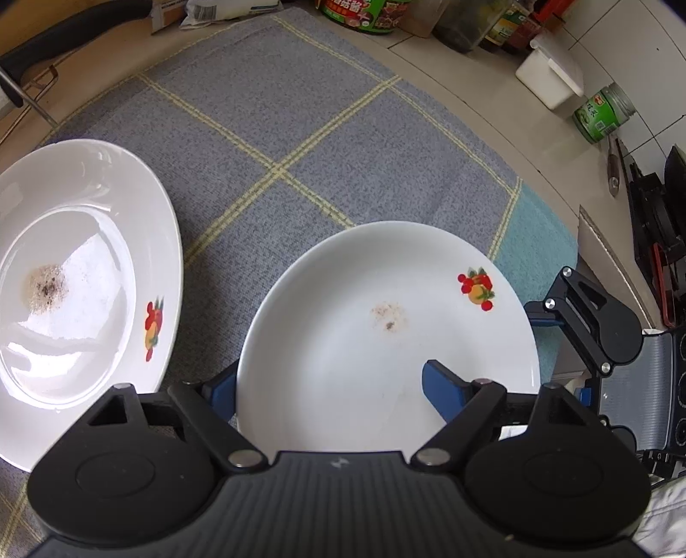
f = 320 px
> Distance of pixel (394, 191) from the lens in m?
0.213 m
> What distance separates pixel (433, 445) from pixel (455, 481) in m?
0.012 m
> Which of the two, pixel (433, 445) or pixel (460, 177), is further from the camera?
pixel (460, 177)
> Compared with pixel (570, 306), is pixel (74, 271) closer to the camera? True or false?
true
> Could you estimate how far pixel (254, 401) is from the camera in m?
0.123 m
